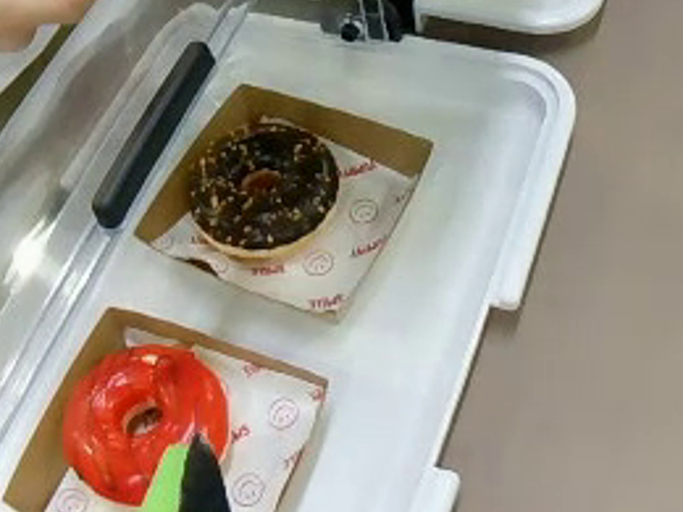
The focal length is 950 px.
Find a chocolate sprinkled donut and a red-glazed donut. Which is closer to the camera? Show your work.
Chocolate sprinkled donut: pixel (269, 182), depth ~ 57.0 cm
Red-glazed donut: pixel (145, 400), depth ~ 48.5 cm
Comparison: 48.5 < 57.0
Closer: red-glazed donut
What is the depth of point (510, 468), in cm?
48.0
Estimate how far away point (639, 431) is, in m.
0.485
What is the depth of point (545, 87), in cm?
60.3
